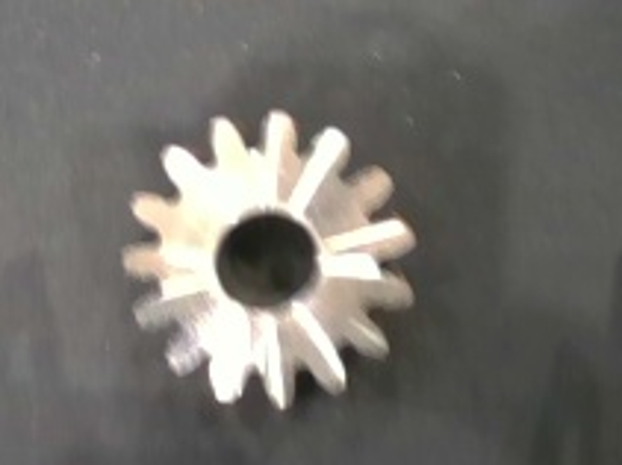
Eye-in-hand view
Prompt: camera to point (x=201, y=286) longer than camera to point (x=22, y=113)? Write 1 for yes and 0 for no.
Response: 0

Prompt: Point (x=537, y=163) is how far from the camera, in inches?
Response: 6.4

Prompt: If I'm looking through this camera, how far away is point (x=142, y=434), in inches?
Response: 6.7

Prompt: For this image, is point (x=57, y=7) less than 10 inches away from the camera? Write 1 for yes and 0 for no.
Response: 1

